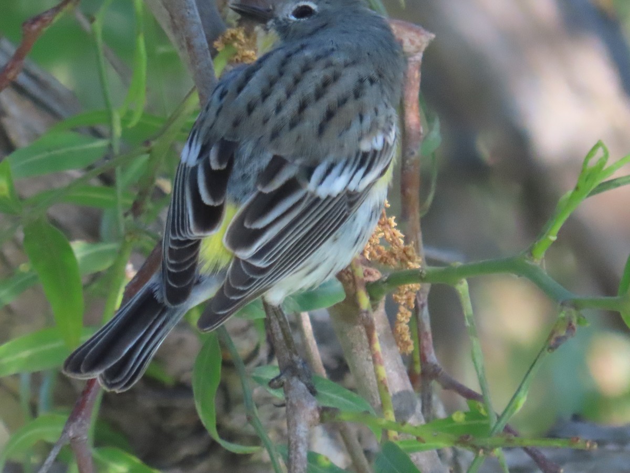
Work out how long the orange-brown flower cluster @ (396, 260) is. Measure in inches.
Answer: 1.5 in end to end.
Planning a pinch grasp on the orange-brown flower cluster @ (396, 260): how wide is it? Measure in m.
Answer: Around 0.013 m across.
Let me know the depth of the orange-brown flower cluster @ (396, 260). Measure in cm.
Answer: Somewhere near 30.7 cm.
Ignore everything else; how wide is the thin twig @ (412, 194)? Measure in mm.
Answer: 5 mm wide.
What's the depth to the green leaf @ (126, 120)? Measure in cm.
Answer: Roughly 34.0 cm.
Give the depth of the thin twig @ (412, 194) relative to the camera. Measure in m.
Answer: I'd say 0.334 m.
